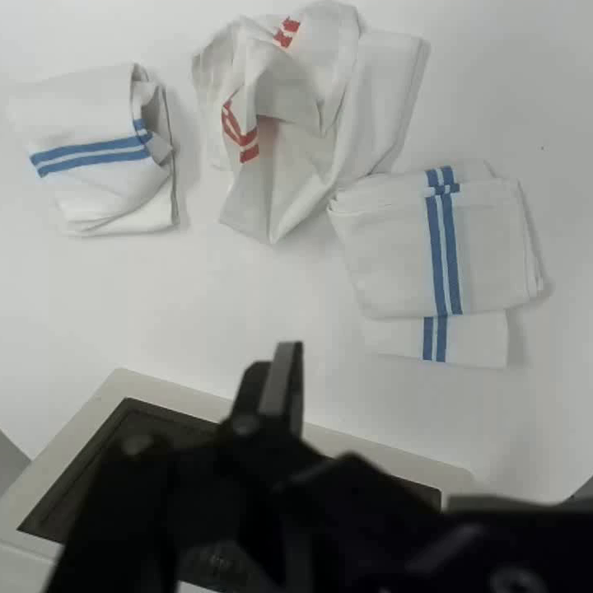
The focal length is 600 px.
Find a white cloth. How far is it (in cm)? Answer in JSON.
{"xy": [90, 114], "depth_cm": 57.5}
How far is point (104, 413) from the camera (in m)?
0.690
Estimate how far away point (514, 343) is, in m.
0.665
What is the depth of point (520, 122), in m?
0.552
